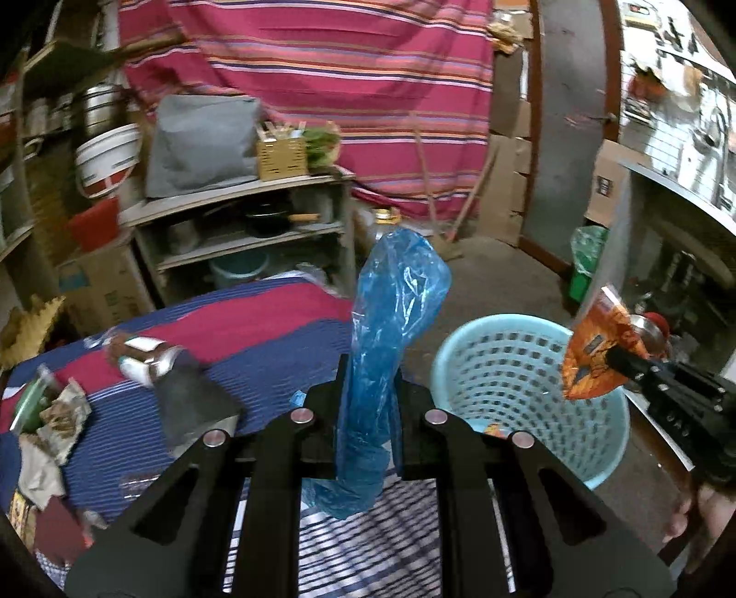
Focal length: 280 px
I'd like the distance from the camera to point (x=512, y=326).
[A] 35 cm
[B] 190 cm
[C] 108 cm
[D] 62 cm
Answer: A
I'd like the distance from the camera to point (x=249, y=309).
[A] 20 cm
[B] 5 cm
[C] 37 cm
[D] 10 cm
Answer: C
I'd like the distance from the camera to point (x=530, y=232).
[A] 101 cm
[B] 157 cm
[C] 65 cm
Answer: B
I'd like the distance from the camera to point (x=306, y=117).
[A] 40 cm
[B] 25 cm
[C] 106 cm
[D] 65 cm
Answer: C
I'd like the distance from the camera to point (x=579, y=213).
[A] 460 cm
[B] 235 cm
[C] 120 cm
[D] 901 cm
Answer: C
